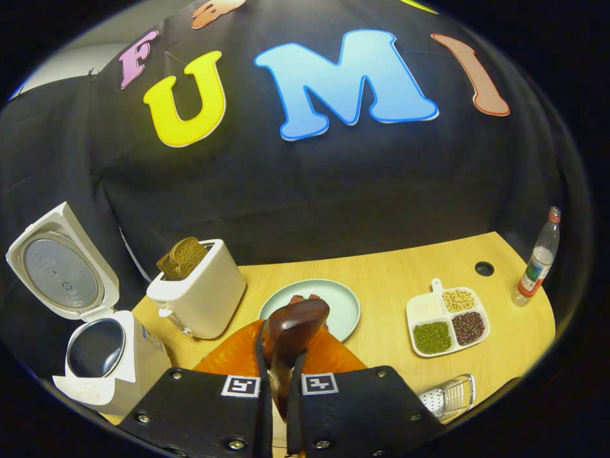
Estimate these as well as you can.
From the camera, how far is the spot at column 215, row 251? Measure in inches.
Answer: Approx. 15.8 in.
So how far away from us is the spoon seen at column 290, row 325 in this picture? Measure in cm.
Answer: Approx. 8.3 cm.
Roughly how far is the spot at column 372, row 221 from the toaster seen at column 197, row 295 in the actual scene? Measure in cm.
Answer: Approx. 39.8 cm.
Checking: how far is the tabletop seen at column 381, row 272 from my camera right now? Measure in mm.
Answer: Approx. 446 mm.
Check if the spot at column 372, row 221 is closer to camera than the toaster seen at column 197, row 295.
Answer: No.
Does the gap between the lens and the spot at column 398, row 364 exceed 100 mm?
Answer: Yes.
